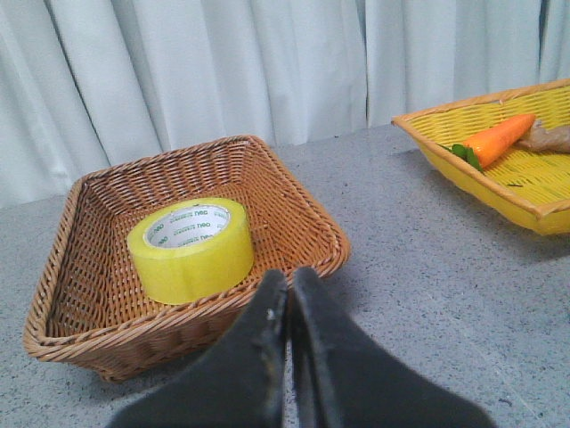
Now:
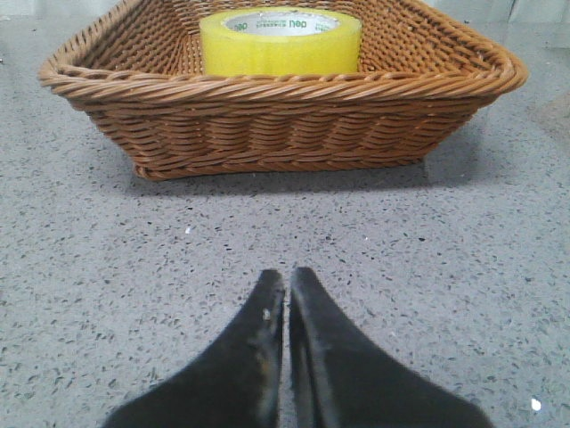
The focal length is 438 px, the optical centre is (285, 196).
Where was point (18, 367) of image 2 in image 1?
out of view
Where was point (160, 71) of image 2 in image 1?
[102, 271]
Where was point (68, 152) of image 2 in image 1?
[45, 372]
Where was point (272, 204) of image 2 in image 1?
hidden
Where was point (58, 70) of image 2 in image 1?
[40, 343]
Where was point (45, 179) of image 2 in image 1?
[35, 405]
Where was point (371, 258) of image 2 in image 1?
hidden
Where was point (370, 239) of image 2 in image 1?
hidden
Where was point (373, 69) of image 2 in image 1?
[266, 221]
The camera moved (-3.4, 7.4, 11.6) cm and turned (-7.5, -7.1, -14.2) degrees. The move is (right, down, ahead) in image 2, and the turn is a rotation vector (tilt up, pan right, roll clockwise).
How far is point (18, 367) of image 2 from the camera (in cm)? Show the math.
Match in image 1: out of view, so can't triangulate
Estimated depth ≈ 15.2 cm
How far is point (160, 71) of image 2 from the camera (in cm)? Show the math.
Match in image 1: (102, 271)
Lens distortion: small
Corrected for the turn = (102, 271) rotated by (7.5, 7.1, 14.2) degrees = (158, 173)
Shift in y = 173 - 71 = 102 px
Pixels from centre = 173 - 196 = -23 px
Depth = (focal length · move down - pixels from centre · move ahead) / shift = (438 · 7.4 - (-23) · 11.6) / 102 = (3241.2 - (-266.8)) / 102 = 3508 / 102 = 34.4 cm
